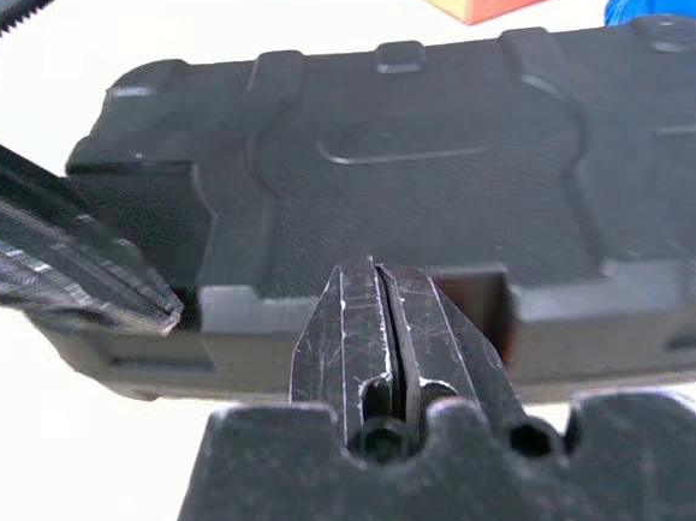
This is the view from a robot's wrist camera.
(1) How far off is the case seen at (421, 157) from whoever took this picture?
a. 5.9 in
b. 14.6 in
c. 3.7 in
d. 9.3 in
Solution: a.
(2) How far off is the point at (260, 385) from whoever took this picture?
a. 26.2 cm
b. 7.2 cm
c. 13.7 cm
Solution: c.
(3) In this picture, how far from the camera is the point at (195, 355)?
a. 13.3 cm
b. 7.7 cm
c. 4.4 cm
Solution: a.
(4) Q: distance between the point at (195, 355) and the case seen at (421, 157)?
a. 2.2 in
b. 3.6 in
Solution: b.
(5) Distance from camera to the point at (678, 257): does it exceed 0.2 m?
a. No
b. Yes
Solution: a.
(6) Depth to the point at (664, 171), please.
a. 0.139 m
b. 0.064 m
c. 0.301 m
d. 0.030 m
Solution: a.
